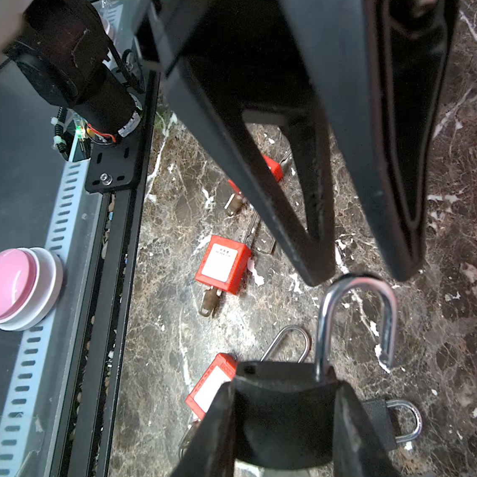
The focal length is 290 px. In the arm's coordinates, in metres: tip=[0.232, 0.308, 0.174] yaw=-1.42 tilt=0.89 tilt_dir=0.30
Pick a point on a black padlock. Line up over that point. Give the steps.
Black padlock: at (274, 380)
Going straight down, the gripper lands at: (278, 396)
Gap right in the image ≈ 0.001 m
Gap up in the image ≈ 0.005 m
Image right, in the arm's axes = (cos(yaw), sin(yaw)) = (cos(-1.42), sin(-1.42)) = (0.150, -0.989)
Image up, in the arm's axes = (-sin(yaw), cos(yaw)) = (0.989, 0.150)
Move = gap right · image right + gap up · image up = 0.001 · (0.150, -0.989) + 0.005 · (0.989, 0.150) = (0.005, 0.000) m
New position = tip + move = (0.232, 0.308) + (0.005, 0.000) = (0.237, 0.308) m
Length of the move = √(0.005² + 0.000²) = 0.005 m
Lined up already (within 0.02 m)? 0.005 < 0.02, so yes
